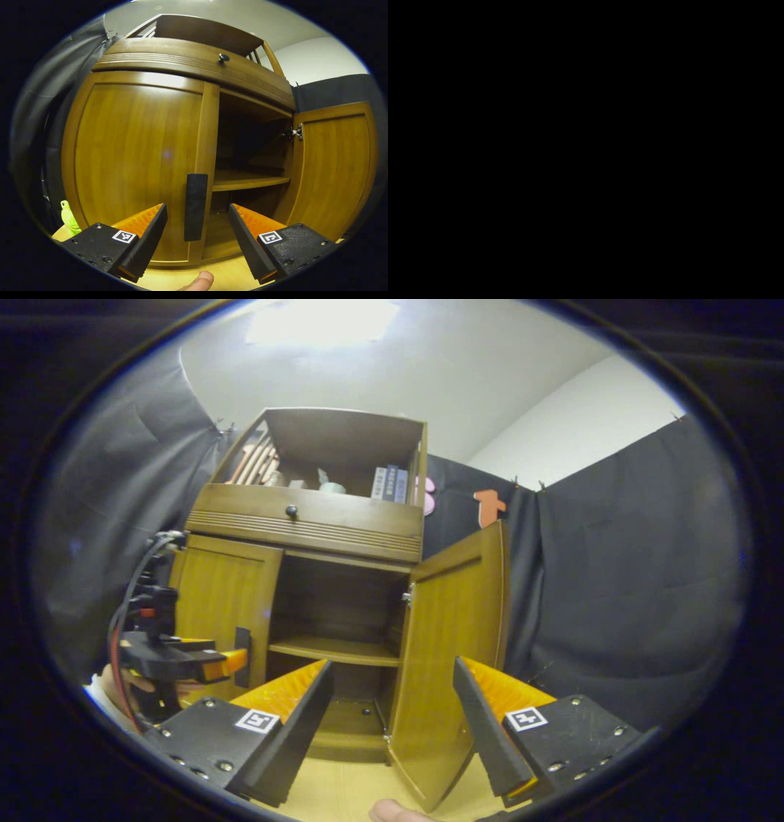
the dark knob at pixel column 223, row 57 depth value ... 21.7 cm
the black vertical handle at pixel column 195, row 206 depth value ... 16.9 cm
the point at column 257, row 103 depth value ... 26.0 cm
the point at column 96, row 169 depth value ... 15.5 cm
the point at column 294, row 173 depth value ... 26.5 cm
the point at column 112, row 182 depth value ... 16.1 cm
